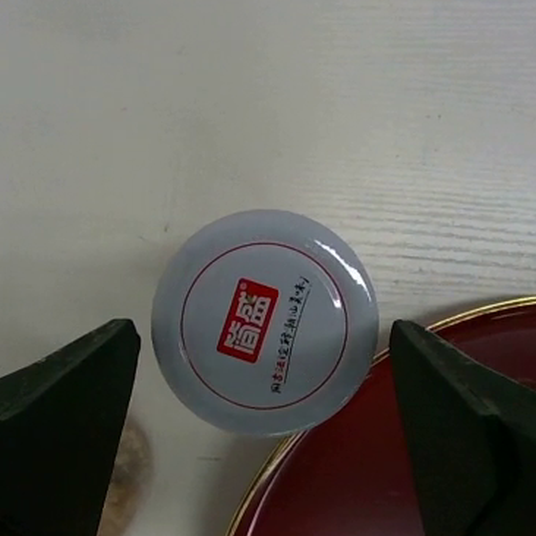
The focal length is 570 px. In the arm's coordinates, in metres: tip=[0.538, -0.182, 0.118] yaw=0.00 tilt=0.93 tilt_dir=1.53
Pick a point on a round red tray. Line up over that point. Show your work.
Round red tray: pixel (327, 533)
Going straight down, the gripper lands at: (260, 333)
Offset right in the image ~ 0.030 m
Offset up in the image ~ -0.092 m
Image right, in the arm's axes = (cos(yaw), sin(yaw)) = (cos(0.00), sin(0.00)) = (1.000, 0.000)
Image up, in the arm's axes = (-sin(yaw), cos(yaw)) = (0.000, 1.000)
Move = offset right * image right + offset up * image up = 0.030 * (1.000, 0.000) + (-0.092) * (0.000, 1.000) = (0.030, -0.092) m
Target = tip + move = (0.538, -0.182) + (0.030, -0.092) = (0.568, -0.274) m
Length of the move = sqrt(0.030**2 + (-0.092)**2) = 0.097 m
Lined up before the move (within 0.02 m)? 0.097 >= 0.02, so no
